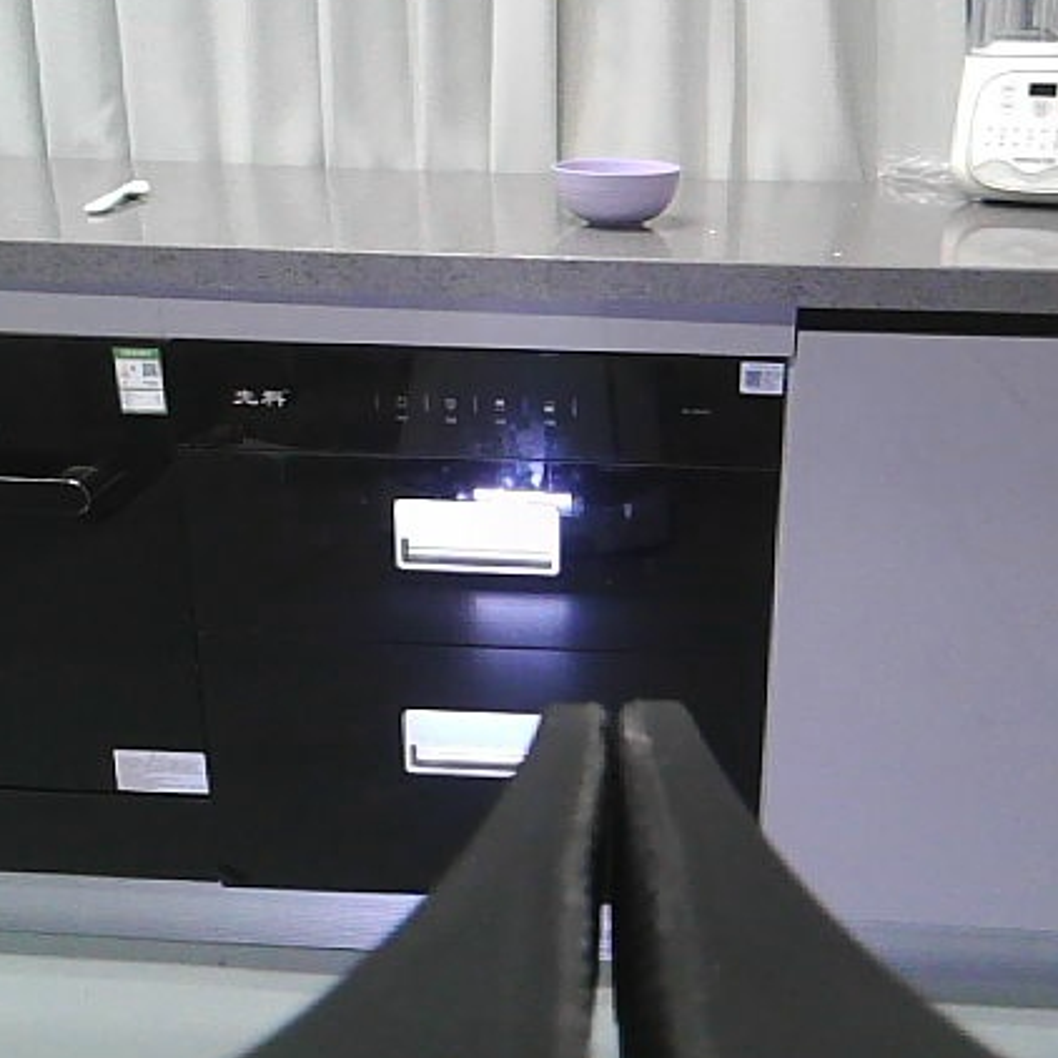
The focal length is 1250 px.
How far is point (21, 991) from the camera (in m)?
1.400
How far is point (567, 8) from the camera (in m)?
1.648
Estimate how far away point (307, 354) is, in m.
1.167
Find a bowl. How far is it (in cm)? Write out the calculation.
Location: (615, 191)
Edges: (557, 193), (673, 193)
Apparent span = 673 - 557 = 116 px
Physical span ≈ 11.5 cm
Distance from the camera = focal length × physical span / apparent span = 1250 × 11.5 / 116 = 123.9 cm
